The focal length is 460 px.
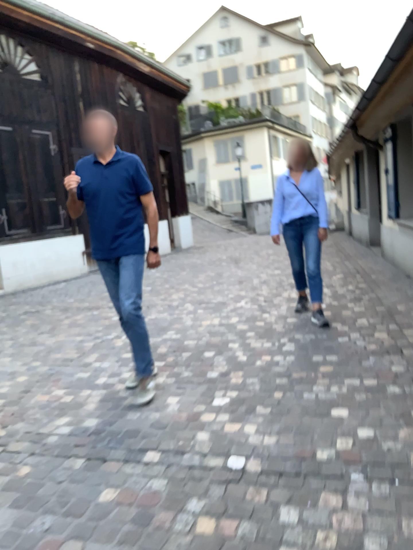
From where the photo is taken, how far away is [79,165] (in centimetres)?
307

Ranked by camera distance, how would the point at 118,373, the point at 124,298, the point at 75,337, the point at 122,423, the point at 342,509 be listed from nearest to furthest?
the point at 342,509
the point at 122,423
the point at 124,298
the point at 118,373
the point at 75,337

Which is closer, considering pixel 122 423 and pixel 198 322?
pixel 122 423

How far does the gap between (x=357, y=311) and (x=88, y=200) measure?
271cm

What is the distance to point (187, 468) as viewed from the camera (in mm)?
2158

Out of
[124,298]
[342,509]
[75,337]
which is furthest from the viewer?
[75,337]

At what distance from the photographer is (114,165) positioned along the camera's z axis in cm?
300

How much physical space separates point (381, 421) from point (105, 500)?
4.58 ft

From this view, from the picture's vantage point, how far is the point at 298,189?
13.8 ft

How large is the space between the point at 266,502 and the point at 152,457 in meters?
0.65

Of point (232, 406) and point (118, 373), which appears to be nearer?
point (232, 406)

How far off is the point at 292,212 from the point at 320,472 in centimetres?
265

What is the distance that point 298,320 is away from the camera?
434 cm

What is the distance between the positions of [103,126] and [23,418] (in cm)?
188

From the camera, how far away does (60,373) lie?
11.8ft

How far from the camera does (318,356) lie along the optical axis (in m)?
3.36

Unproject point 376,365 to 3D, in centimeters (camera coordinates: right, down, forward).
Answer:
(113, 63, 305)

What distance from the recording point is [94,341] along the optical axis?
436cm

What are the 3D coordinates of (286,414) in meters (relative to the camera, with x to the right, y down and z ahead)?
(0.44, 0.80, 2.55)

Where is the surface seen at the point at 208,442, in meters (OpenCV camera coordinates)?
(0.02, 0.88, 2.36)

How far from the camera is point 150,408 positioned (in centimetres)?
281

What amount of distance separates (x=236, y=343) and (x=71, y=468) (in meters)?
1.88

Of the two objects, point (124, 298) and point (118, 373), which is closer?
point (124, 298)
